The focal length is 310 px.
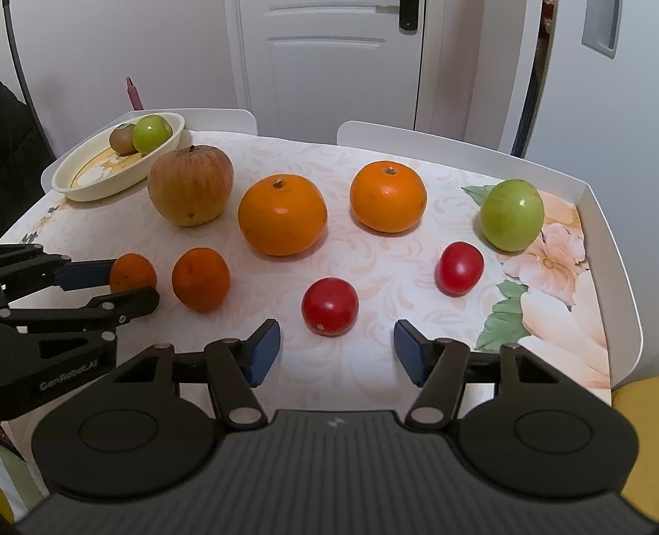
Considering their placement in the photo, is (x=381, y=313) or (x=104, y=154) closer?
(x=381, y=313)

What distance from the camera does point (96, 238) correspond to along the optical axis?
237 millimetres

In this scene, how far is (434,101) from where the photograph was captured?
972 mm

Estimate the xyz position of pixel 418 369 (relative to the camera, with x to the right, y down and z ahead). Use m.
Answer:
(0.031, 0.036, 0.102)

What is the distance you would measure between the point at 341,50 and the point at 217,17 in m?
0.561

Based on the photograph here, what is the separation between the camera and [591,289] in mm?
182

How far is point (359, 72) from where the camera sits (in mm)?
995

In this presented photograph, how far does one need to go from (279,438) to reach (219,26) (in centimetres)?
143.5

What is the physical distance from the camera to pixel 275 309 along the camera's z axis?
18.8 centimetres

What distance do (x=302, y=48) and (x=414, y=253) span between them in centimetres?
115.9

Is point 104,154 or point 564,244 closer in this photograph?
point 564,244

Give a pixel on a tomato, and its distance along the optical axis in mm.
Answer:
[329, 307], 161 mm

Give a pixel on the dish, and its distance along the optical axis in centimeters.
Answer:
(122, 186), 27.1 centimeters

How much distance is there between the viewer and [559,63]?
203 mm

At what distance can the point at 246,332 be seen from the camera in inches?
6.96

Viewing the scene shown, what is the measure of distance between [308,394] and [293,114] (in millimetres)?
1321

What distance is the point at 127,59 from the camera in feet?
2.167

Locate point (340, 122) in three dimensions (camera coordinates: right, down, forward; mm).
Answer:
(44, -601, 1187)

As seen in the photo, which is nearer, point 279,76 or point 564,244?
point 564,244

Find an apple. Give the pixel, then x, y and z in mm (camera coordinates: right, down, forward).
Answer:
(189, 185), at (-101, -58, 203)
